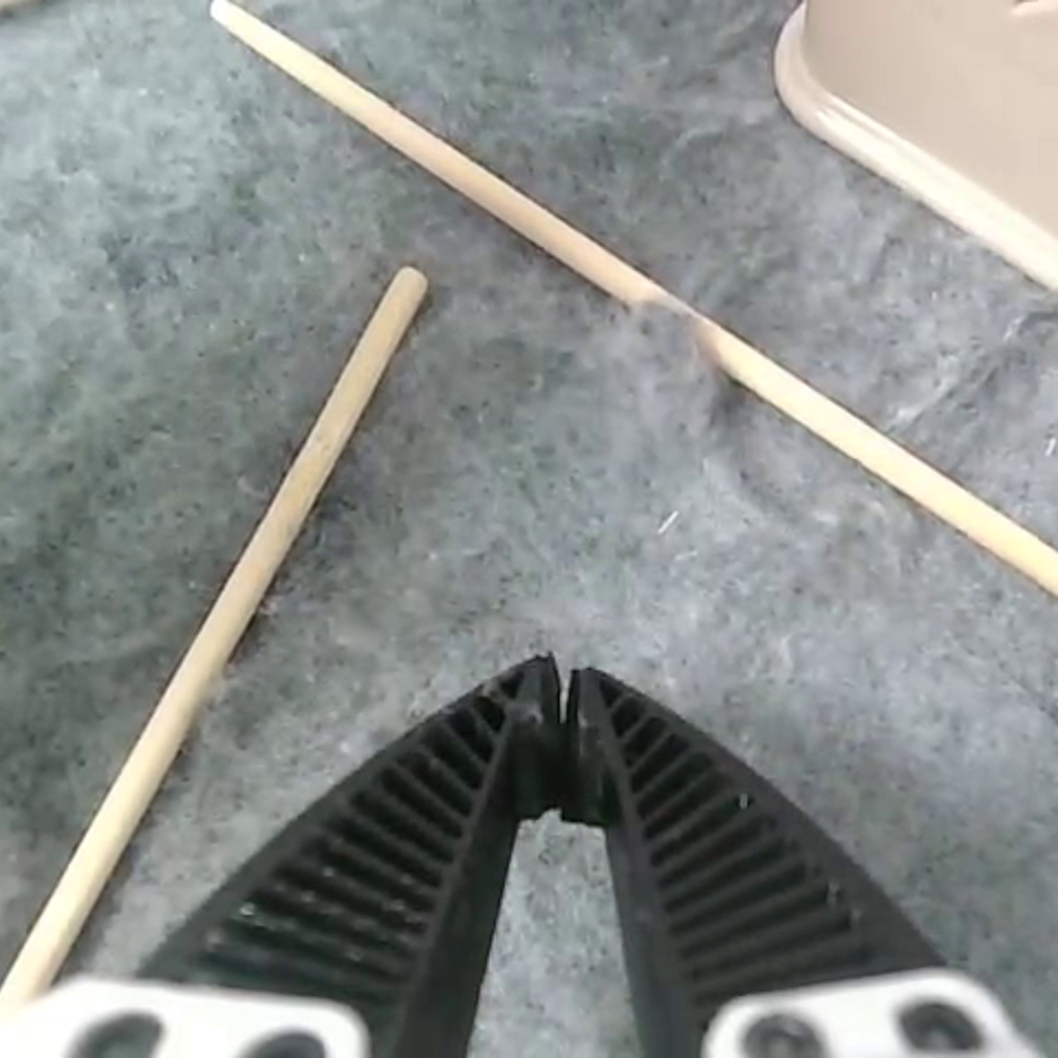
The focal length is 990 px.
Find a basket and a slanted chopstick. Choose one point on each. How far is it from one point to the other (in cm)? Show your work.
Basket: pixel (1012, 166), depth: about 15.9 cm
Slanted chopstick: pixel (221, 640), depth: about 15.6 cm
Gap across the image: about 14.6 cm
Depth gap = 15.9 - 15.6 = 0.3 cm
Total distance = sqrt(gap across the image^2 + depth gap^2) = sqrt(14.6^2 + 0.3^2) = 14.6 cm
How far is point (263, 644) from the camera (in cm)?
15.8
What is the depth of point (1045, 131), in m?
0.149
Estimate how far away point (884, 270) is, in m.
0.172
